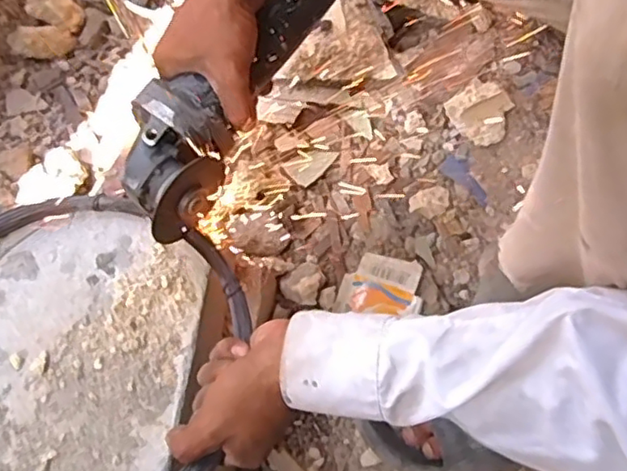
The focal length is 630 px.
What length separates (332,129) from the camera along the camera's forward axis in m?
0.72

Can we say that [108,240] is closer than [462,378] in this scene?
No

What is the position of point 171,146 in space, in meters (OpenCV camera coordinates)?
(-0.109, -0.069, 0.481)

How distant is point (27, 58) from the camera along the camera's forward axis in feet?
2.53

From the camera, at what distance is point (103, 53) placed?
0.78 m

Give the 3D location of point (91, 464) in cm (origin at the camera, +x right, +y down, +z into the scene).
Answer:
(-16.4, 16.8, 45.9)

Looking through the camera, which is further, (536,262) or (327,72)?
(327,72)

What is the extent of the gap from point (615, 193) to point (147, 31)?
0.66 metres

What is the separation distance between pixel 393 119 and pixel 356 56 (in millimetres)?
83

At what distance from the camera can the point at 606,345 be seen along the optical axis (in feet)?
1.03

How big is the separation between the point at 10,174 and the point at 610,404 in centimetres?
66.5

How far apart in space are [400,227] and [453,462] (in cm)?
25.1

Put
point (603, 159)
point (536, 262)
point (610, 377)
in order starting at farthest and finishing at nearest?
point (536, 262)
point (610, 377)
point (603, 159)

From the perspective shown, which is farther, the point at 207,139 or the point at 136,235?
the point at 136,235

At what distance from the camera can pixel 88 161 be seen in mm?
736

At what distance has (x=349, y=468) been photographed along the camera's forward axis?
1.885ft

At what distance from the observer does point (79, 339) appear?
0.50 meters

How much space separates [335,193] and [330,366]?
0.32 m

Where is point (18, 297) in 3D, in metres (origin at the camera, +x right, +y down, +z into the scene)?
(-0.247, 0.052, 0.523)

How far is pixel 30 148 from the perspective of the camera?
29.08 inches

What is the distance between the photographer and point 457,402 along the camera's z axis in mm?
350

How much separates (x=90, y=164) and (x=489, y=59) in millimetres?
487

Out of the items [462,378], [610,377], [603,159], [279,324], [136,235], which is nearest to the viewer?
[603,159]
